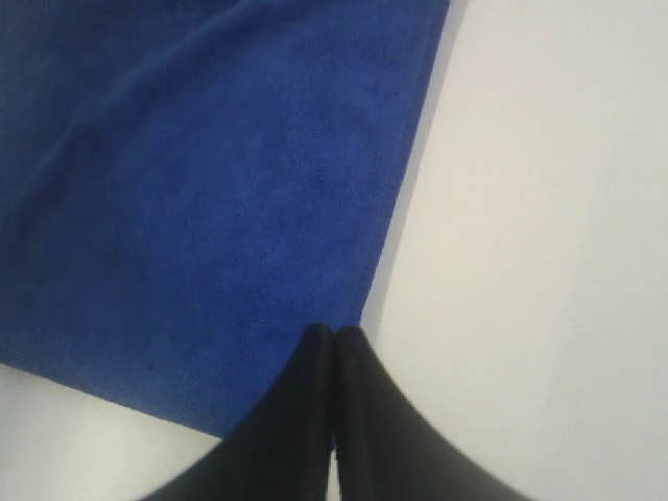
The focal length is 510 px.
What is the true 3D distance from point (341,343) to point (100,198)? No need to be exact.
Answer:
Around 20 cm, point to point.
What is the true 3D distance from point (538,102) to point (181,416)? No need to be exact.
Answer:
Around 22 cm, point to point.
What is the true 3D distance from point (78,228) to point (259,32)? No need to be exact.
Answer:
Around 13 cm, point to point.
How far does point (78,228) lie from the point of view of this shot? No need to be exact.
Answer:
It's 26 cm away.
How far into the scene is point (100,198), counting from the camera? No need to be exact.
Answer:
It's roughly 26 cm from the lens.
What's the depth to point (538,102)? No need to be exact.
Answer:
Close to 24 cm.
